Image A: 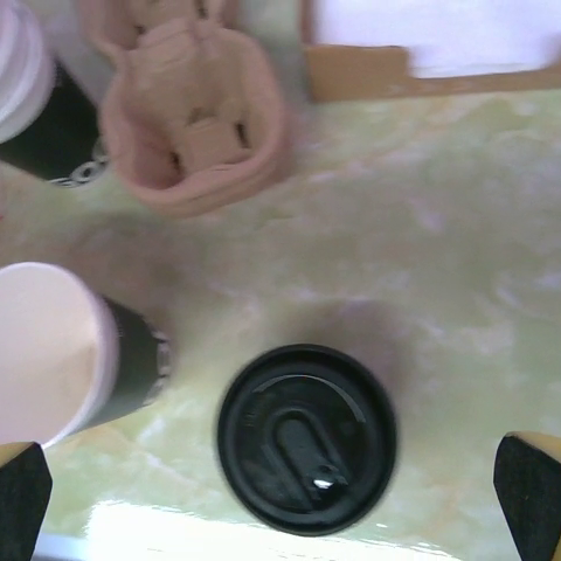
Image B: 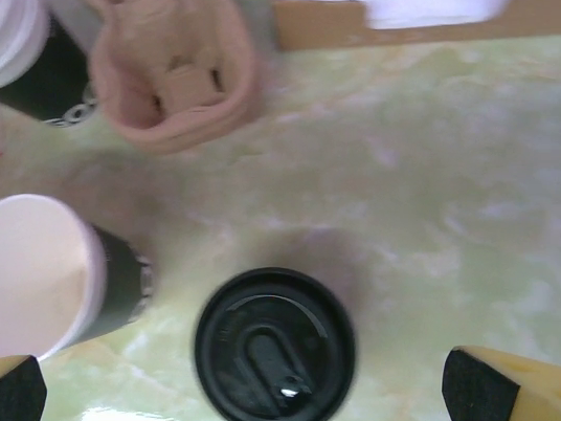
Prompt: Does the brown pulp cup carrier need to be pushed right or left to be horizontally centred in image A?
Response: right

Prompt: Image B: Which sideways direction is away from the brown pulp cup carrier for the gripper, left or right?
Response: right

